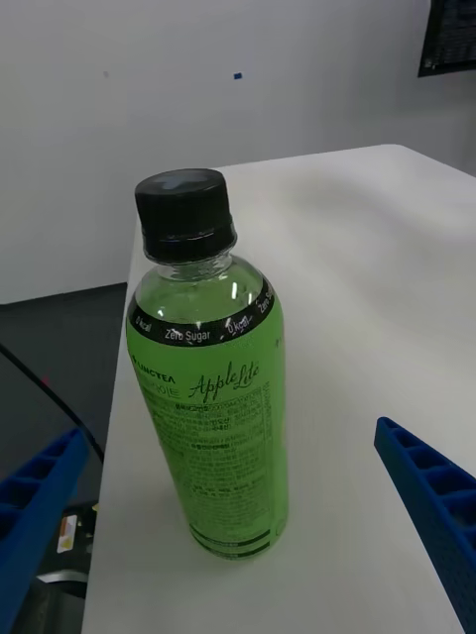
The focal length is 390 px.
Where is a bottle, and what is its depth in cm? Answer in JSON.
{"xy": [210, 376], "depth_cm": 13.2}
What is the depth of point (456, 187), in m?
0.651
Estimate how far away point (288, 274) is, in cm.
47.0
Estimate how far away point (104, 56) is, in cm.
137.0
